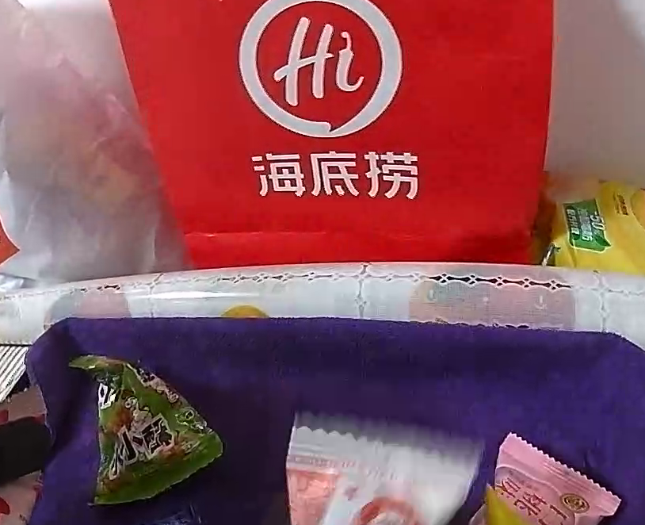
The point at (66, 282) is it farther from camera than the point at (500, 461)? Write 1 for yes and 0 for no.
1
What's the straight distance from the point at (500, 461) over to the point at (349, 83)?
About 189 mm apart.
Pick the nearer of the point at (325, 468) and the point at (470, 266).
Pretty sure it's the point at (325, 468).
Work out how far the point at (349, 83) is from the camera's viewpoint.
Estimated at 236 mm.
What depth does the camera see the point at (445, 296) at?
Approximately 234 mm.
Where along the depth axis is the point at (532, 274), counting from the camera?
I'd estimate 233 mm.
